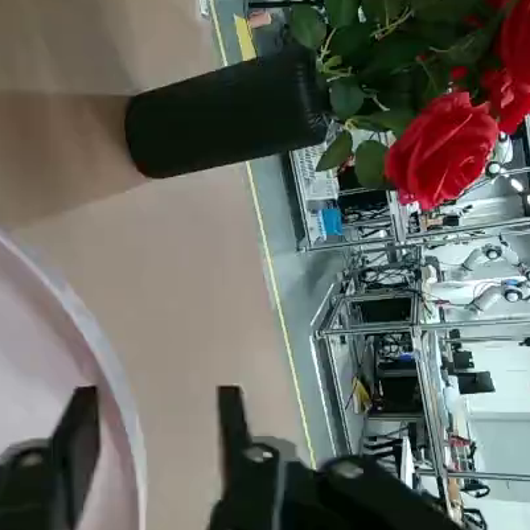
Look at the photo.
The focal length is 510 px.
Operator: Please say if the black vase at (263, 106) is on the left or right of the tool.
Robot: The black vase at (263, 106)? right.
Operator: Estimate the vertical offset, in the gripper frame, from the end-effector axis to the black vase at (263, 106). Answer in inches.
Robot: Move the gripper 5.0 in up.
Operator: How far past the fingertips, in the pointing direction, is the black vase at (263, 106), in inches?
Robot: Around 12.7 in to go.
